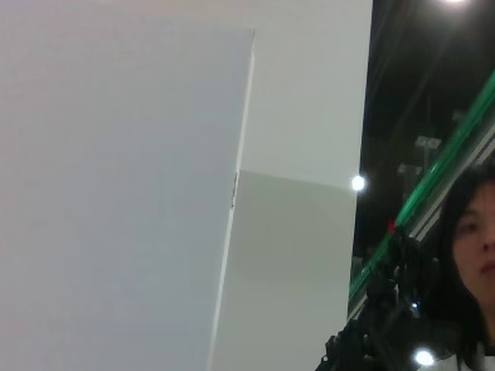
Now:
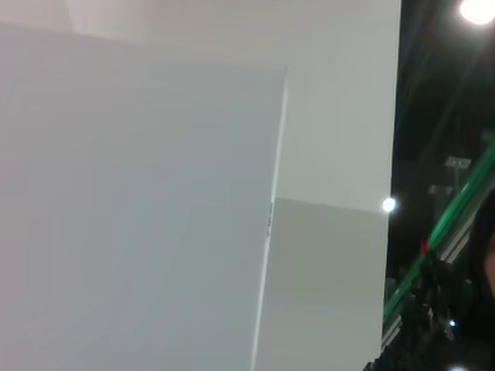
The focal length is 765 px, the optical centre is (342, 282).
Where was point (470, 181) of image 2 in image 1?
[440, 161]
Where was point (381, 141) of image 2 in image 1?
[351, 116]
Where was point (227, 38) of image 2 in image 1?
[196, 4]
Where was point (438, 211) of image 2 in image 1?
[407, 191]
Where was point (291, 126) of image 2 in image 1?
[260, 97]
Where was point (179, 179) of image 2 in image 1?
[141, 143]
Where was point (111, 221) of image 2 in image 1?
[68, 186]
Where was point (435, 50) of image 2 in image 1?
[408, 28]
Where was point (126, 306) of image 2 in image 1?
[83, 274]
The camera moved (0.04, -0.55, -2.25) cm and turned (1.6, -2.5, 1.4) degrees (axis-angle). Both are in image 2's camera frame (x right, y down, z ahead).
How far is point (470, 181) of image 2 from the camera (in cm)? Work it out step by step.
In image 1: (440, 161)
Lens distortion: small
Corrected for the turn = (440, 161) rotated by (-1.6, 2.5, -1.4) degrees = (471, 179)
Shift in y = 179 - 181 = -2 px, too small to triangulate
Depth by eye ≈ 406.0 cm
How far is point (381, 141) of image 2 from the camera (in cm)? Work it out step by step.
In image 1: (351, 116)
Lens distortion: small
Corrected for the turn = (351, 116) rotated by (-1.6, 2.5, -1.4) degrees = (380, 137)
Shift in y = 137 - 141 = -4 px, too small to triangulate
Depth by eye ≈ 218.1 cm
